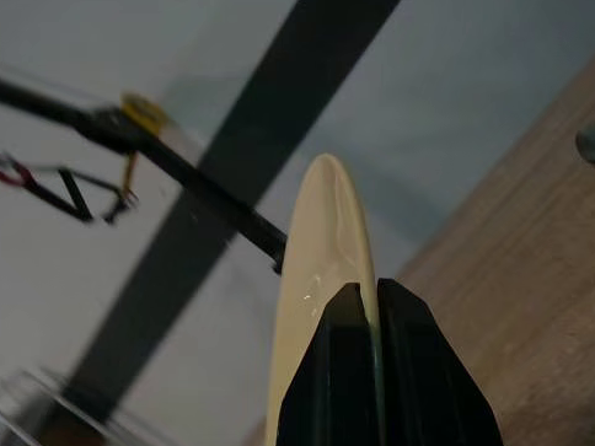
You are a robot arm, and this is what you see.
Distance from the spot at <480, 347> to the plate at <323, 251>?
Roughly 23 centimeters in a straight line.
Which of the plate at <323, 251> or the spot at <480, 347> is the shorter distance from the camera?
The plate at <323, 251>, it seems.
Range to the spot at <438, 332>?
8 centimeters, roughly.
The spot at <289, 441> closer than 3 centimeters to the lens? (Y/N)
N.
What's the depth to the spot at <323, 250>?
I'd say 20 centimeters.
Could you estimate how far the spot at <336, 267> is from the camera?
That's 19 centimeters.
